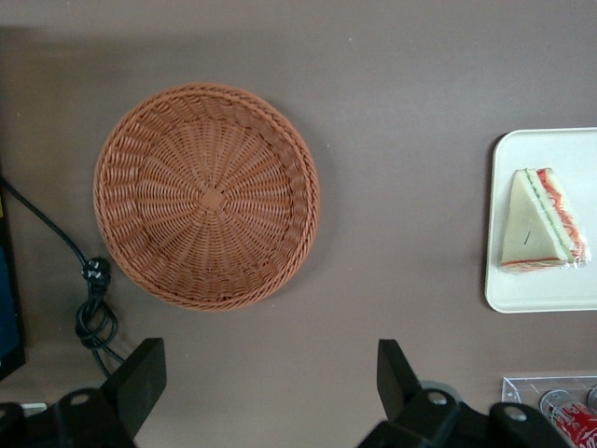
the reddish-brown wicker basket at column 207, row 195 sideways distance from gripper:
116 millimeters left
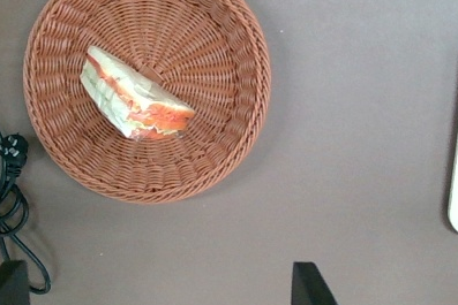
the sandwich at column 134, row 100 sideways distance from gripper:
51 millimeters left
